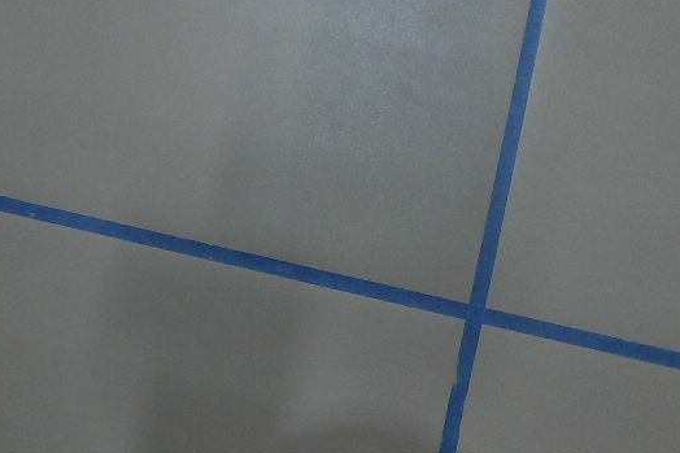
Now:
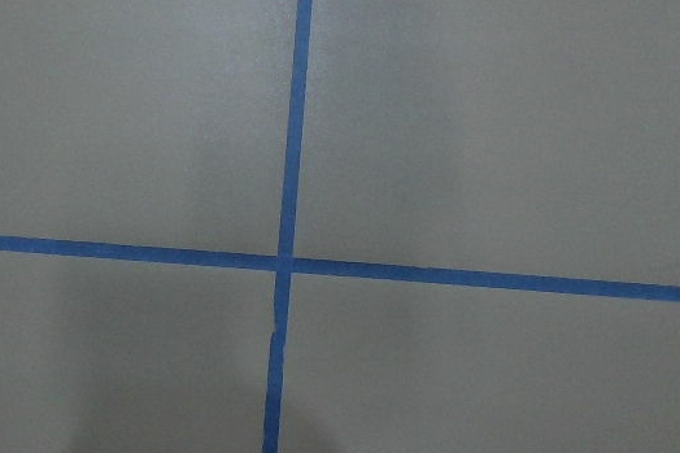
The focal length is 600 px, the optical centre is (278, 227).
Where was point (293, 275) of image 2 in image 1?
[485, 327]
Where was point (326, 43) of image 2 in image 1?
[551, 80]
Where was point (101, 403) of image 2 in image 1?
[265, 428]
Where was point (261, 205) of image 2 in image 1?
[458, 246]
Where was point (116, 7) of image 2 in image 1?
[327, 10]
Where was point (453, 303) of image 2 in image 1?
[655, 385]
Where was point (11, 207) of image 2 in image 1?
[194, 208]
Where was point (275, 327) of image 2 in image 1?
[458, 380]
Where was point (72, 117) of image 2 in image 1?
[268, 122]
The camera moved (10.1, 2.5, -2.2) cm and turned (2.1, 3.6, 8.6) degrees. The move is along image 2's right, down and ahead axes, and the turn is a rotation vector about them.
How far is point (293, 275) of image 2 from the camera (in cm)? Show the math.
In image 1: (485, 327)
Lens distortion: small
Without the rotation = (485, 327) rotated by (-2.1, -3.6, -8.6) degrees = (459, 318)
Shift in x = 459 - 293 = 166 px
Pixels from centre = 459 - 278 = 181 px
Depth = (focal length · move right - pixels from centre · move ahead) / shift = (600 · 10.1 - 181 · (-2.2)) / 166 = (6060 - (-398.2)) / 166 = 6458.2 / 166 = 38.9 cm
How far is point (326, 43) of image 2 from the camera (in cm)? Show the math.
In image 1: (551, 80)
Lens distortion: small
Without the rotation = (551, 80) rotated by (-2.1, -3.6, -8.6) degrees = (482, 71)
Shift in x = 482 - 326 = 156 px
Pixels from centre = 482 - 278 = 204 px
Depth = (focal length · move right - pixels from centre · move ahead) / shift = (600 · 10.1 - 204 · (-2.2)) / 156 = (6060 - (-448.8)) / 156 = 6508.8 / 156 = 41.7 cm
